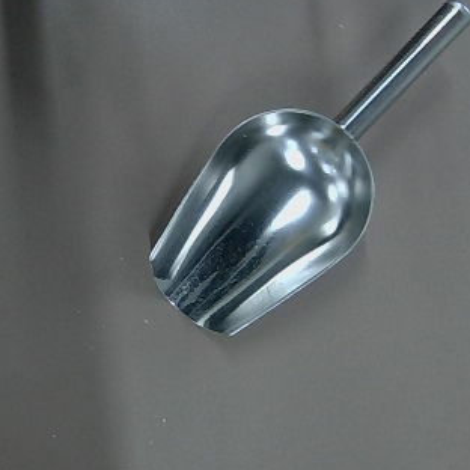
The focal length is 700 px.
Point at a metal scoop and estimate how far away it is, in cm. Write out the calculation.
Pixel: (276, 210)
Edge pixels: (285, 109), (367, 223)
Size in the image = √((367 − 285)² + (223 − 109)²) = 140 px
True size ≈ 7.9 cm
Distance from the camera = focal length × true size ÷ size in the image = 700 × 7.9 ÷ 140 = 39.5 cm
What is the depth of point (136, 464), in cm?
43.0
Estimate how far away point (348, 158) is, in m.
0.392
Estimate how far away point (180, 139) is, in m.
0.438
